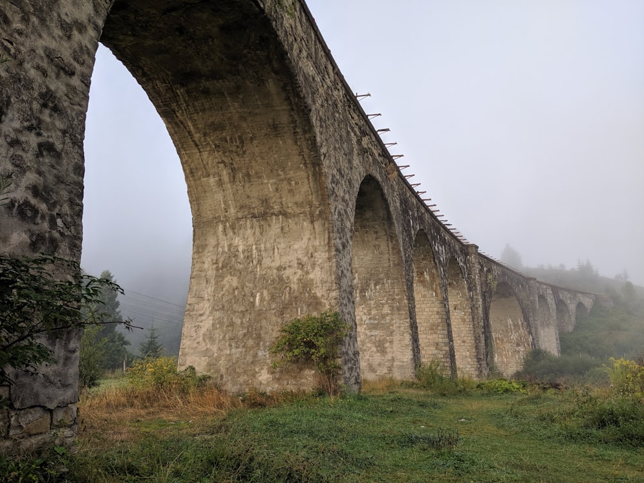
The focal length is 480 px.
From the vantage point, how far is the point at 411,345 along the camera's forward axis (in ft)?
35.4

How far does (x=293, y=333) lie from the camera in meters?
6.54

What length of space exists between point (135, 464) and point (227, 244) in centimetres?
505

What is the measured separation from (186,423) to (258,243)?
10.4 ft

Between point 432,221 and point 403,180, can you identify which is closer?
point 403,180

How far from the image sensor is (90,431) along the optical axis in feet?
12.3

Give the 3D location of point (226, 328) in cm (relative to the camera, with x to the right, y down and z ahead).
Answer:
(-140, 127, 697)

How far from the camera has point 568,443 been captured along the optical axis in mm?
4323

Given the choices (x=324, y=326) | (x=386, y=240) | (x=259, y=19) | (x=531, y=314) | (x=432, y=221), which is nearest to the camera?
(x=259, y=19)

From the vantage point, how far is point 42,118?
2.67 metres

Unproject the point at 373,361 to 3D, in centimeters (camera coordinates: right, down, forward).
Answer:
(119, 276, 1097)

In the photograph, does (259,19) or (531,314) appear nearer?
(259,19)

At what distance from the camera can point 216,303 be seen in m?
7.15

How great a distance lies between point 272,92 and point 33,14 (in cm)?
392

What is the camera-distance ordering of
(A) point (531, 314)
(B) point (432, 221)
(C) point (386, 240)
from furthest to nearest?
(A) point (531, 314) > (B) point (432, 221) > (C) point (386, 240)

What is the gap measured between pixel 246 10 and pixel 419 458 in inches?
191

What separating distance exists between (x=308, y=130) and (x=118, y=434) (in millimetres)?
4568

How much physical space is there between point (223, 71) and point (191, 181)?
1.94 m

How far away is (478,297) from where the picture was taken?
18.4 meters

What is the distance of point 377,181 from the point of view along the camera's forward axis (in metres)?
10.0

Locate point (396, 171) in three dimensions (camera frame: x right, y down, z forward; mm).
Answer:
(1805, -1687, 11501)

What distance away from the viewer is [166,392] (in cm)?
621
